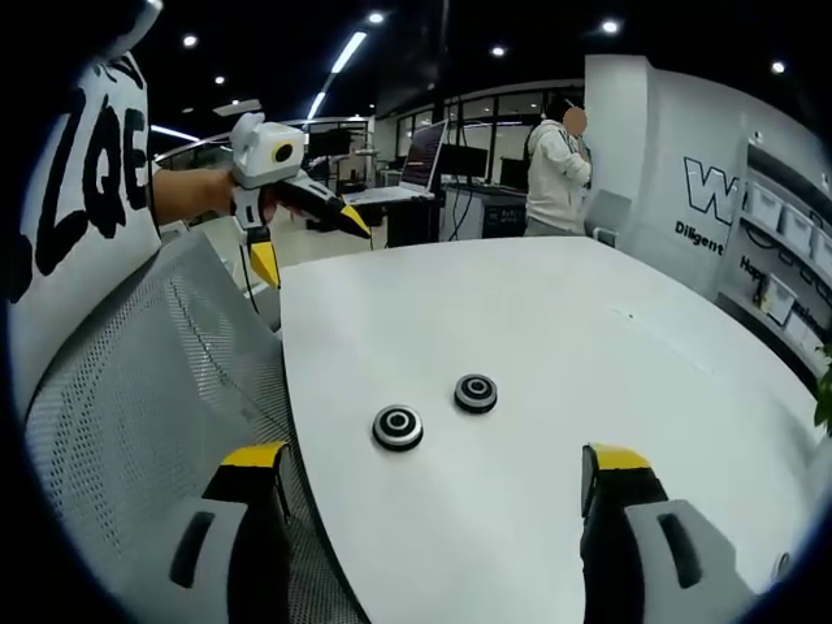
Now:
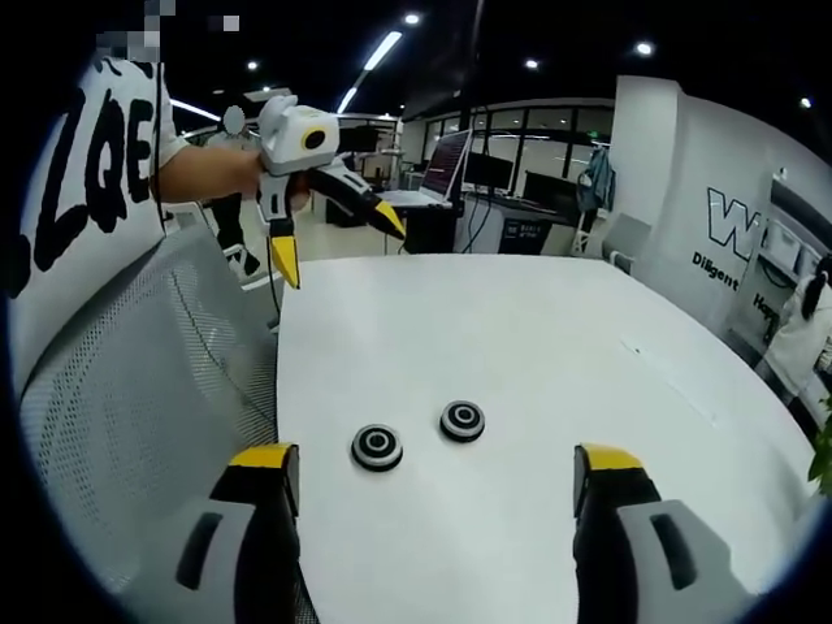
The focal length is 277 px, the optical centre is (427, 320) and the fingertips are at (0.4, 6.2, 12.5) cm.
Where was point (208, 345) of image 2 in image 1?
[212, 352]
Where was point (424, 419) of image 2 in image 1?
[438, 395]
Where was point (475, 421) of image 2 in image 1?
[488, 392]
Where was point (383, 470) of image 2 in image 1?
[405, 449]
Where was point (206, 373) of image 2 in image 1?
[216, 379]
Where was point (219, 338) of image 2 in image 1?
[222, 345]
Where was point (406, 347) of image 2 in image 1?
[408, 332]
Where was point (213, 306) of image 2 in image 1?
[214, 313]
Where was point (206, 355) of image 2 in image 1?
[209, 363]
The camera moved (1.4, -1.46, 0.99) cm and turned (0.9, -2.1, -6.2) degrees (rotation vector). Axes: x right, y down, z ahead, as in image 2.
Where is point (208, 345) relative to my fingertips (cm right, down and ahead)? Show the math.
In image 1: (212, 352)
Lens distortion: too large to triangulate
Depth ~ 20.8 cm
Right of the camera ~ -21.5 cm
Down from the camera ~ 2.4 cm
Offset = (right, down, depth) - fingertips = (-21.5, 2.4, 20.8) - (0.4, 6.2, 12.5) = (-21.9, -3.8, 8.3) cm
Between the fingers? no
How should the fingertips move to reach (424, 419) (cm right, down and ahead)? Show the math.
In image 1: (438, 395)
Lens distortion: too large to triangulate
Depth ~ 26.6 cm
Right of the camera ~ -0.3 cm
Down from the camera ~ 10.0 cm
Offset = (right, down, depth) - fingertips = (-0.3, 10.0, 26.6) - (0.4, 6.2, 12.5) = (-0.7, 3.8, 14.1) cm
Between the fingers? no
